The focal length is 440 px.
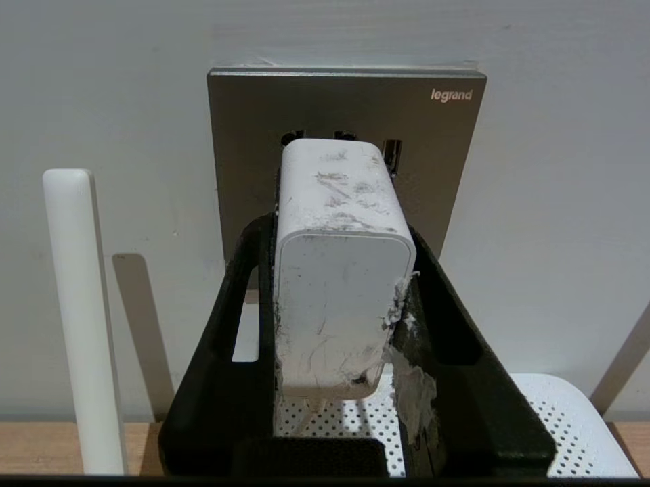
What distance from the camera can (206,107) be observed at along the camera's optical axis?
0.15 m

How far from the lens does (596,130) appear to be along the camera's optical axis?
0.16 metres

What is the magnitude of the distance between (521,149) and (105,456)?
0.18 m

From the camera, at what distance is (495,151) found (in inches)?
6.50

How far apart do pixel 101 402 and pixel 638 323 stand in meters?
0.24

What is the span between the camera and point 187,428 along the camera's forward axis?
2.57 inches

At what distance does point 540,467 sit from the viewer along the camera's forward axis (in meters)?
0.07

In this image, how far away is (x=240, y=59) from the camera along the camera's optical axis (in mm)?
141

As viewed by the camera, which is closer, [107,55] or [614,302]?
[107,55]

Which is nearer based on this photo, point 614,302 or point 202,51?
point 202,51

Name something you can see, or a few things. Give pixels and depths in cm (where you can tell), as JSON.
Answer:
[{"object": "grey wall socket", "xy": [263, 114], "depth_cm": 14.0}, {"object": "adapter", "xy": [340, 297]}, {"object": "white router", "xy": [568, 420], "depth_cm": 22.0}]

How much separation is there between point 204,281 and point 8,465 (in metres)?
0.15

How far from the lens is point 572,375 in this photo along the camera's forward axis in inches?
9.46

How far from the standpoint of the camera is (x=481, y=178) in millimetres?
171

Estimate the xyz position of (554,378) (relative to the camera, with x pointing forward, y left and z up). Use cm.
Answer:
(23.7, -11.9, -7.1)

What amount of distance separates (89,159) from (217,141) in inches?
2.12

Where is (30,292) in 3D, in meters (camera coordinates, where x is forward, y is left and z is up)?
(0.186, 0.133, -0.022)

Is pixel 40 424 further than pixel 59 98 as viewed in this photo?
Yes
